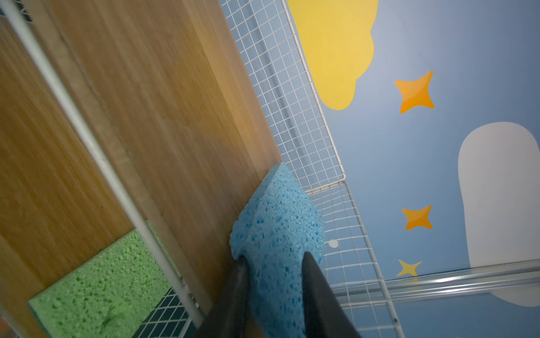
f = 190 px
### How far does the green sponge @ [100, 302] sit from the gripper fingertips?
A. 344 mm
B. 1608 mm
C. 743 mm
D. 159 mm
D

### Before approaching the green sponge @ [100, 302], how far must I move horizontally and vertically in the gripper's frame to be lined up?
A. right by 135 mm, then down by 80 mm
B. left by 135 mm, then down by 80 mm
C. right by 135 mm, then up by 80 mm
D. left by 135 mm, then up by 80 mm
B

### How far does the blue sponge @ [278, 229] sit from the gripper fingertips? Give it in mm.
15 mm.

